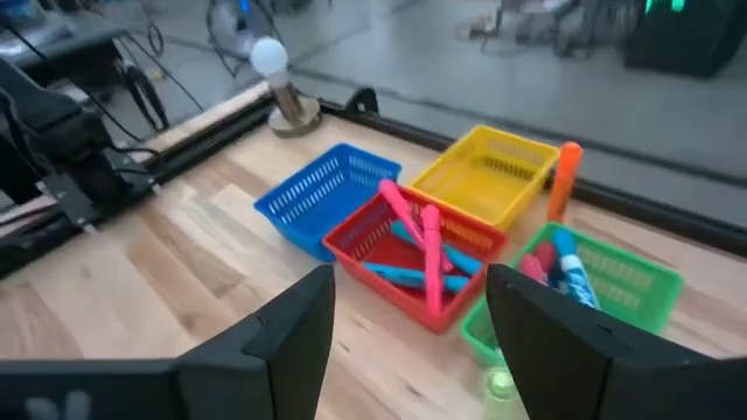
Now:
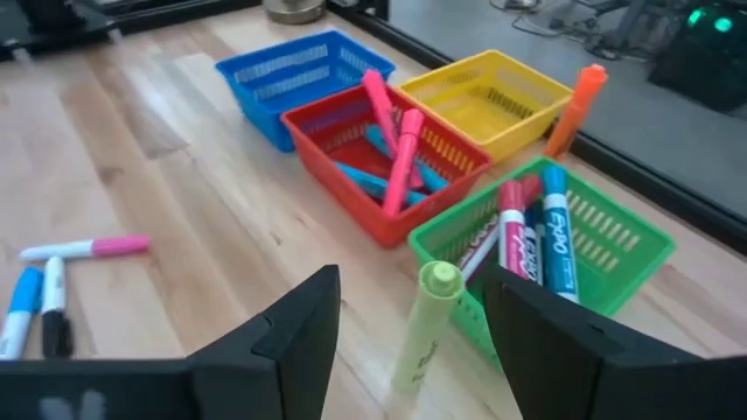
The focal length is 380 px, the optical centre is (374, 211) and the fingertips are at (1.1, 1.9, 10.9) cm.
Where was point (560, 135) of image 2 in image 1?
[559, 199]
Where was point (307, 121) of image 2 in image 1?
[342, 238]
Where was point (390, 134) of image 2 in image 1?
[415, 232]
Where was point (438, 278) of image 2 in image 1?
[498, 385]
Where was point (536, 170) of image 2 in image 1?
[547, 237]
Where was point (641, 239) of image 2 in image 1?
[654, 279]
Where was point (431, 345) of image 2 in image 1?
out of view
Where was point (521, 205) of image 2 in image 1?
[543, 275]
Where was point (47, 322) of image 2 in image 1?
out of view
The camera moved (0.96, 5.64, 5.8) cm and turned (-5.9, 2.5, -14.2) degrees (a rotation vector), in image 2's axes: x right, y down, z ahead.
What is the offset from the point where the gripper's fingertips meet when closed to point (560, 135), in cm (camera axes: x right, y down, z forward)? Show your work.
In image 1: (559, 199)
Lens distortion: small
With the camera's turn undone = (559, 199) rotated by (5.9, -2.5, 14.2) degrees = (542, 204)
Parallax in y = 204 - 135 = 69 px
Pixels from centre = 204 - 211 = -7 px
Depth = (focal length * move down - pixels from centre * move ahead) / parallax = (380 * 5.64 - (-7) * 5.8) / 69 = (2143.2 - (-40.6)) / 69 = 2183.8 / 69 = 31.6 cm
Right of the camera ~ 15.6 cm
Down from the camera ~ -6.4 cm
From the fingertips = (right, down, depth) - fingertips = (15.6, -6.4, 31.6) - (1.1, 1.9, 10.9) = (14.5, -8.3, 20.7) cm
Between the fingers? no
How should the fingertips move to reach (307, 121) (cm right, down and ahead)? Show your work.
In image 1: (342, 238)
Lens distortion: small
With the camera's turn undone = (342, 238) rotated by (5.9, -2.5, 14.2) degrees = (325, 188)
Parallax in y = 188 - 121 = 67 px
Pixels from centre = 188 - 211 = -23 px
Depth = (focal length * move down - pixels from centre * move ahead) / parallax = (380 * 5.64 - (-23) * 5.8) / 67 = (2143.2 - (-133.4)) / 67 = 2276.6 / 67 = 34.0 cm
Right of the camera = (x - centre x) * depth / focal length = (307 - 374) * 34.0 / 380 = -6.0 cm
Down from the camera = (y - centre y) * depth / focal length = (121 - 211) * 34.0 / 380 = -8.1 cm
From the fingertips = (right, down, depth) - fingertips = (-6.0, -8.1, 34.0) - (1.1, 1.9, 10.9) = (-7.1, -10.0, 23.1) cm
Between the fingers? no
